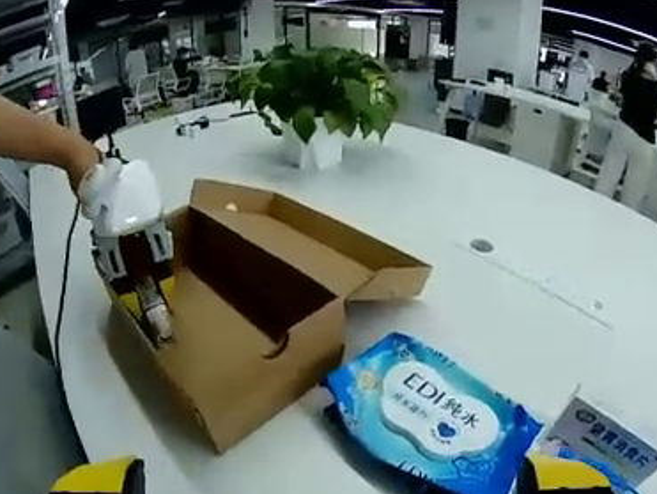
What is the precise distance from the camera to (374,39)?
5897mm

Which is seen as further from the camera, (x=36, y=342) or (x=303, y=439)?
(x=36, y=342)

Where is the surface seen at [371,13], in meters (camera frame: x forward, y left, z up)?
(5.689, -0.734, 4.210)

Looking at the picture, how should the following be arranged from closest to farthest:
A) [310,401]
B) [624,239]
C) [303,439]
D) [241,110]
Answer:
1. [303,439]
2. [310,401]
3. [624,239]
4. [241,110]

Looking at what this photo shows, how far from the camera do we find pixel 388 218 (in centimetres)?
63.8

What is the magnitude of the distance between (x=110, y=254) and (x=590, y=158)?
309.4 cm

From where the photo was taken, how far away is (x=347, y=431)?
10.61 inches

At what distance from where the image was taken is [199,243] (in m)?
0.500

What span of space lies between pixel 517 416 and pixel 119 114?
311.4 centimetres

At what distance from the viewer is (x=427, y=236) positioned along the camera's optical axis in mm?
587

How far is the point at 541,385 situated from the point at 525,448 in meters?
0.121

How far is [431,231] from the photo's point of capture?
1.967 feet

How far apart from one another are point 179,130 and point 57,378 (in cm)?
111.7

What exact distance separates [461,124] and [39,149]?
4.110 metres

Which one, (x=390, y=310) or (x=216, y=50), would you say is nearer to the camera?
(x=390, y=310)

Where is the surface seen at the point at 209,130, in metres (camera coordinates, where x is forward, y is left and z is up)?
(1.276, 0.429, 0.438)

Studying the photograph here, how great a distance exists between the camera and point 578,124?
2648mm

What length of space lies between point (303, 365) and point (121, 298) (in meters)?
0.234

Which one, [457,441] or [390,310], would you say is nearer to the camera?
[457,441]

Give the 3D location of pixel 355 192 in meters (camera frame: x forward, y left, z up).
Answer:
(0.734, -0.052, 0.109)

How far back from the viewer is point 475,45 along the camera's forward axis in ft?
15.109

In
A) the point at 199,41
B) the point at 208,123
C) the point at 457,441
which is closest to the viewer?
the point at 457,441

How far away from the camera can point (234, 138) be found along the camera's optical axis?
3.711ft
